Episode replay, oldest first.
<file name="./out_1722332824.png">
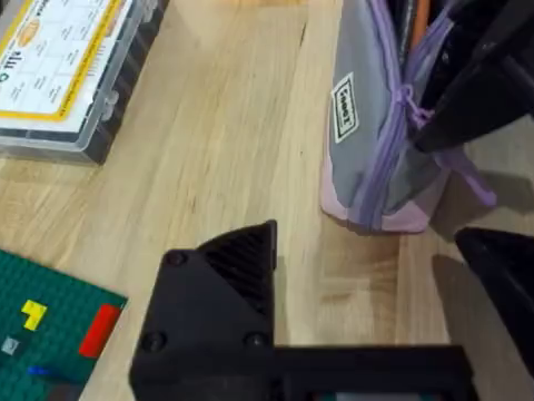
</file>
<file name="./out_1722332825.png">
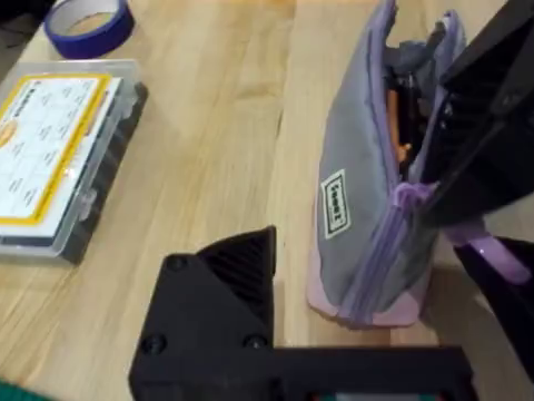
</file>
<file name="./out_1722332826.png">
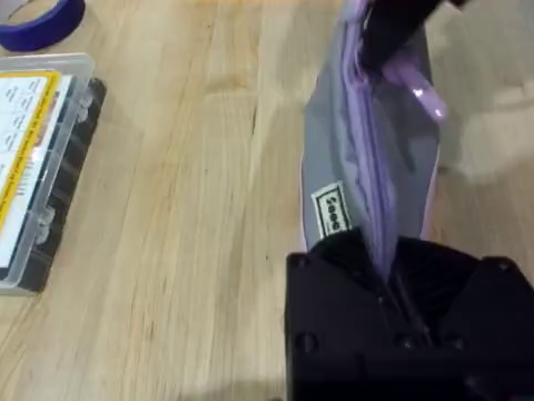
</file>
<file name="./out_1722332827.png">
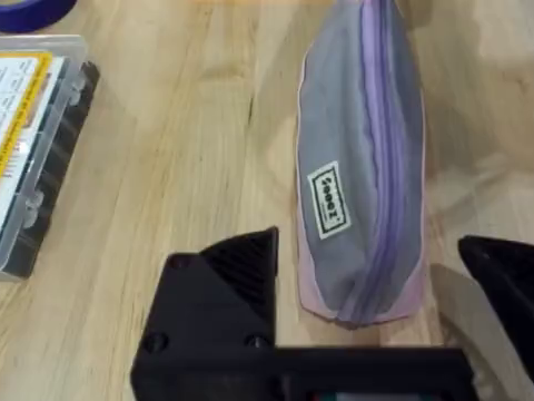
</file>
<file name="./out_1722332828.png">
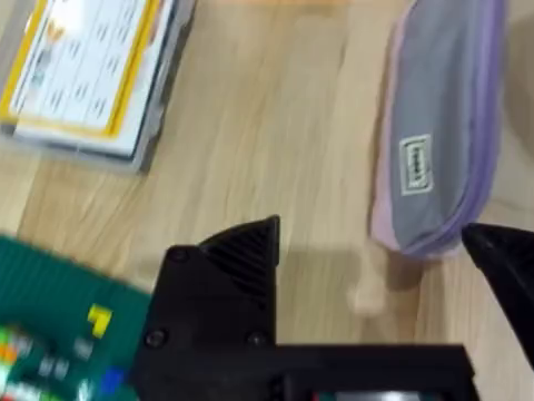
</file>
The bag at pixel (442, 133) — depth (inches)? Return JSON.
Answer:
{"estimate_in": 9.9}
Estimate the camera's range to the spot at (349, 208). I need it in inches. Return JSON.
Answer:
{"estimate_in": 12.9}
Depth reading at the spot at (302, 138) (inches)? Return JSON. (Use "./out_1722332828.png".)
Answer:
{"estimate_in": 13.5}
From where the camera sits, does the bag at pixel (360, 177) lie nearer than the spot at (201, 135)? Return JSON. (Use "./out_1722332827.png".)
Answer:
{"estimate": true}
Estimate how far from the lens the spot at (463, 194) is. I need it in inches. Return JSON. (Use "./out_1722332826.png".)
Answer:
{"estimate_in": 11.0}
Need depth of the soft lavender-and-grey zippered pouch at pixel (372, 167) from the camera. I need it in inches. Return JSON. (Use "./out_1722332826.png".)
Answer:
{"estimate_in": 7.3}
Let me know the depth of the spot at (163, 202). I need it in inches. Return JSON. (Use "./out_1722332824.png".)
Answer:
{"estimate_in": 12.1}
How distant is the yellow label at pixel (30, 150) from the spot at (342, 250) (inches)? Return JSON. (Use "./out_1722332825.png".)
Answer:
{"estimate_in": 10.7}
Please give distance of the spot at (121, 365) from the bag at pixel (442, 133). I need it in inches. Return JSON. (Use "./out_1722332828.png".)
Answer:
{"estimate_in": 10.9}
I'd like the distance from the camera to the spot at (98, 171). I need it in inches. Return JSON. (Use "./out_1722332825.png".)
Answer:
{"estimate_in": 13.3}
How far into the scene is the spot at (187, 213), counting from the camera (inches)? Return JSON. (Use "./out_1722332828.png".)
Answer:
{"estimate_in": 13.0}
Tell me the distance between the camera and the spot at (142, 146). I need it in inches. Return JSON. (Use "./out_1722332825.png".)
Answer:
{"estimate_in": 14.8}
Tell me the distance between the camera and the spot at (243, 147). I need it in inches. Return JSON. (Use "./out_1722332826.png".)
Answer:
{"estimate_in": 12.7}
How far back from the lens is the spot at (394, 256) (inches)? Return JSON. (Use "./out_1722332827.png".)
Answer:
{"estimate_in": 7.2}
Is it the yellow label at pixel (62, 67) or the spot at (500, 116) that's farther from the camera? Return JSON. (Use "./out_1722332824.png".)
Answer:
{"estimate": "yellow label at pixel (62, 67)"}
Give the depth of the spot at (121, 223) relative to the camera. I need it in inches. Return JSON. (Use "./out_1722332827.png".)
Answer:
{"estimate_in": 11.6}
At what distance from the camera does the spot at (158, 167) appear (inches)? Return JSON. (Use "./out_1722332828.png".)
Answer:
{"estimate_in": 13.4}
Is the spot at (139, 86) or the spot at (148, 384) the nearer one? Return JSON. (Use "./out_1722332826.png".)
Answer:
{"estimate": "spot at (148, 384)"}
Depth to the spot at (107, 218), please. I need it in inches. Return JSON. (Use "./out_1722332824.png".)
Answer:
{"estimate_in": 12.2}
